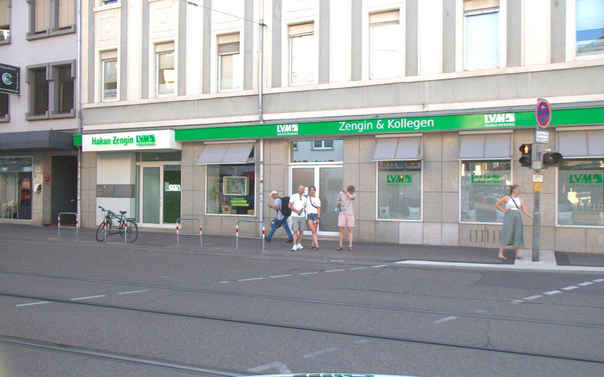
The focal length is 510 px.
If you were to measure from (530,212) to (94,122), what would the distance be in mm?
16894

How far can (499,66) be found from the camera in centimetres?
1472

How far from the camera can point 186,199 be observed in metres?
18.9

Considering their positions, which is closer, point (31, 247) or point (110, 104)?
point (31, 247)

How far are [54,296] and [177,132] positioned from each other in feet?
38.2

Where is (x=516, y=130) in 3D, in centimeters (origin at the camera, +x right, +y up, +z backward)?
(563, 140, -1365)

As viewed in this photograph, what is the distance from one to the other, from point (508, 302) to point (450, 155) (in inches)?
314

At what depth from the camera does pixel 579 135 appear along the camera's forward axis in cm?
1358

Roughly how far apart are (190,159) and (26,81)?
974 cm

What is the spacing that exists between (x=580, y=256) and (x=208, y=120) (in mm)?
12750

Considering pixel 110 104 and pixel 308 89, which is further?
pixel 110 104

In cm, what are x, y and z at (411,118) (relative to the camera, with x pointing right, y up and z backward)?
(322, 196, -1556)

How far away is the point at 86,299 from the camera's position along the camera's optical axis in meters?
7.71

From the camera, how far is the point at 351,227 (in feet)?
46.6

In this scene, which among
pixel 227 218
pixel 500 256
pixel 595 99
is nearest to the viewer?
pixel 500 256

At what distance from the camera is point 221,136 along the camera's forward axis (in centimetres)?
1791

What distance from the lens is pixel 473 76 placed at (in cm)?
1484

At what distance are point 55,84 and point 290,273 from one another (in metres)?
16.5

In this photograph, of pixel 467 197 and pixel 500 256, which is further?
pixel 467 197

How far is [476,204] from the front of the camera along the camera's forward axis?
14.8m

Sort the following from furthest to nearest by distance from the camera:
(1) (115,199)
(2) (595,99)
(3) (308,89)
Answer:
(1) (115,199), (3) (308,89), (2) (595,99)

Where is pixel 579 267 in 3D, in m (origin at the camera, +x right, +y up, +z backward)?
(6.15, -1.77, -11.44)

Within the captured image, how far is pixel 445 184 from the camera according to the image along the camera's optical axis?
15123 mm
